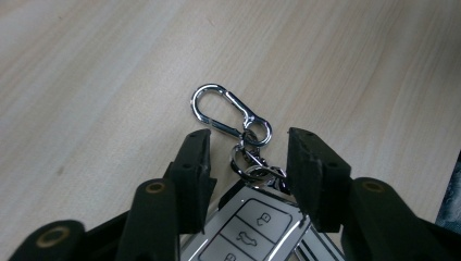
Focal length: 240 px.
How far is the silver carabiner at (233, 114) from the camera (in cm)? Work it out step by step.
Real span ≈ 4.6 cm
Endpoints: (193, 94), (270, 133)
Span in the image = sqrt((270 - 193)^2 + (133 - 94)^2) = 86 px
Distance = focal length * real span / span in the image = 240 * 4.6 / 86 = 12.8 cm
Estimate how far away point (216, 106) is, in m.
0.128
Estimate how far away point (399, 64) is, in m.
0.151
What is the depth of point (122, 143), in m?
0.118
